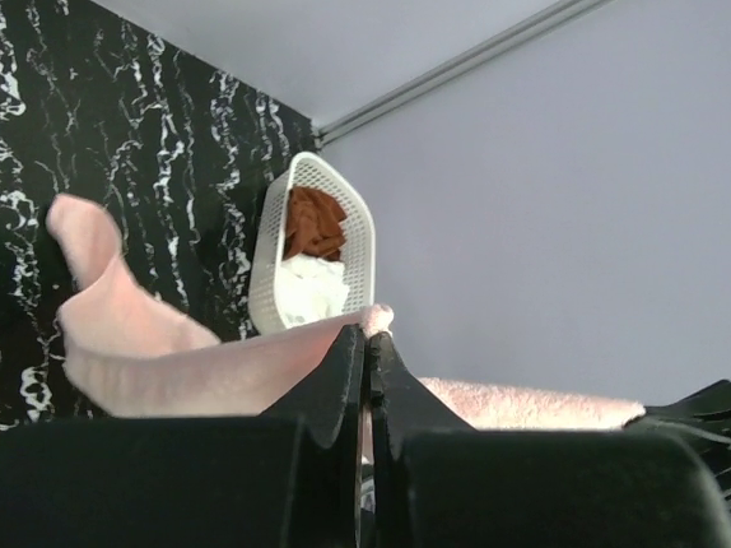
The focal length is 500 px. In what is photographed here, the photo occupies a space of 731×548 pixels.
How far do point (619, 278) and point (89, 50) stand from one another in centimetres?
84.7

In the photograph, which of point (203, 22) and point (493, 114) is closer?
point (203, 22)

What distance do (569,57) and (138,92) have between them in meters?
0.708

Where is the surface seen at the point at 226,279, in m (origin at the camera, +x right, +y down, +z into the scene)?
(-0.209, 0.009, 0.747)

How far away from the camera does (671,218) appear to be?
2.507 ft

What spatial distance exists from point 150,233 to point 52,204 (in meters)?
0.123

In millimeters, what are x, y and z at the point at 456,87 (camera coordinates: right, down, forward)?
(180, -368, 976)

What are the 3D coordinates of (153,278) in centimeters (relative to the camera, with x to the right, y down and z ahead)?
(-27.4, 0.6, 64.4)

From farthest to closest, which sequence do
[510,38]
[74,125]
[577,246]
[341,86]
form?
[341,86] → [510,38] → [577,246] → [74,125]

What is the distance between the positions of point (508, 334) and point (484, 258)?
147 mm

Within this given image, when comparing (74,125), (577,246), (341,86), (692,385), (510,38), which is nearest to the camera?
(74,125)

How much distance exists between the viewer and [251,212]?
2.738 feet

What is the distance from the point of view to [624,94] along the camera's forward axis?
2.664ft

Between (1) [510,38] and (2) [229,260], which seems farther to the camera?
(1) [510,38]

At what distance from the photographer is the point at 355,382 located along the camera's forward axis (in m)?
0.102

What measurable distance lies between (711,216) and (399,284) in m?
0.544

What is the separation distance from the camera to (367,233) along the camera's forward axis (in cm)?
97.6

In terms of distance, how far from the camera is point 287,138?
3.220 feet

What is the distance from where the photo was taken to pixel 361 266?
3.103 ft

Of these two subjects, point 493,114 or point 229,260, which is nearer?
point 229,260

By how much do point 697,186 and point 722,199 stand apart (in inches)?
1.55

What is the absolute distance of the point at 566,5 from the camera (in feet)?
2.781

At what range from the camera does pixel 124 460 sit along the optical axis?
0.033 m
